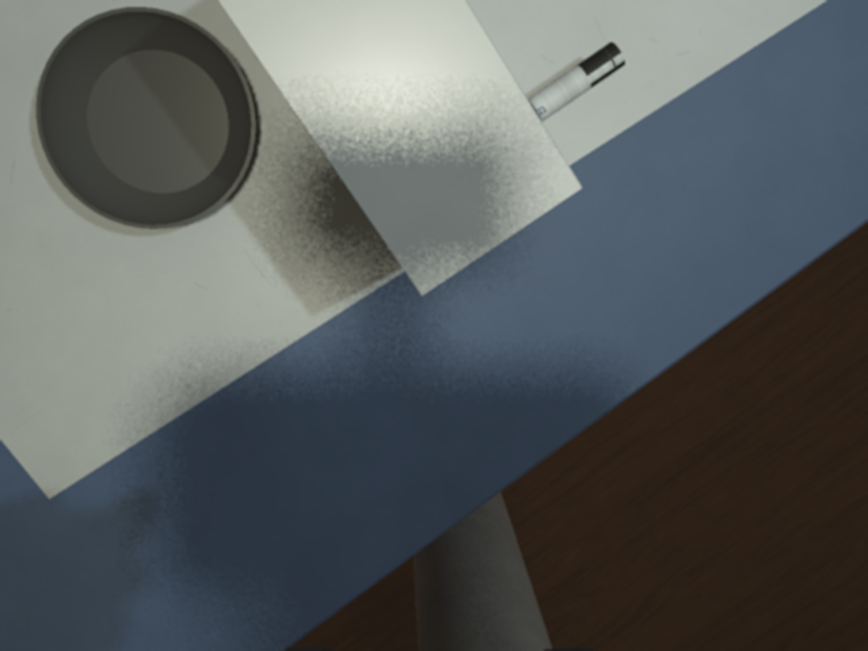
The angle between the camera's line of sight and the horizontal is 78°.
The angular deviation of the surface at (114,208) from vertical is 34°.
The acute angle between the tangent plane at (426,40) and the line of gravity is 90°.
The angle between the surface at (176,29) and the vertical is 35°.
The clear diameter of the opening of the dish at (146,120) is 7.9 cm.
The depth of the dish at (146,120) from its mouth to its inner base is 1.5 cm.
